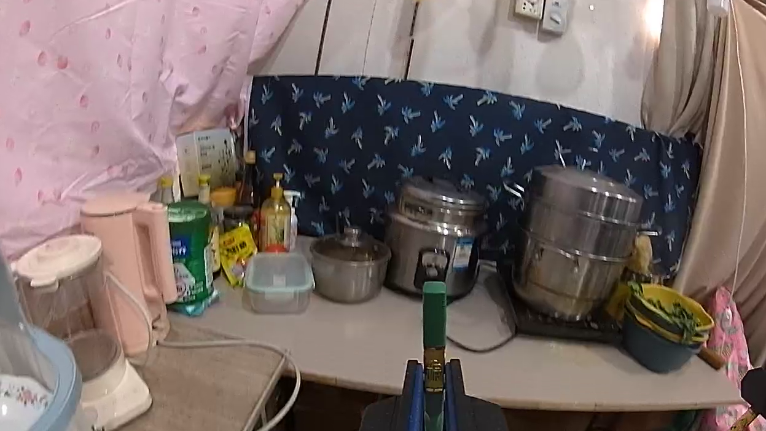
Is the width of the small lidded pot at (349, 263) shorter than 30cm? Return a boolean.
true

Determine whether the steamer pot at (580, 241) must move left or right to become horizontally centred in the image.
left

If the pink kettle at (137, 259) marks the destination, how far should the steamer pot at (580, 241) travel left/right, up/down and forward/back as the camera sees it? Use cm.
left 75.4cm, down 4.5cm, back 30.6cm

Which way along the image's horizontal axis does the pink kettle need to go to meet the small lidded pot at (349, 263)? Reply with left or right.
right

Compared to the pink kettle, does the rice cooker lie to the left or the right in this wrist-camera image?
right

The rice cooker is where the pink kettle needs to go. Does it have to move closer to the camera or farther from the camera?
farther

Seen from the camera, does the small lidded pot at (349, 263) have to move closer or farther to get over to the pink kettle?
closer

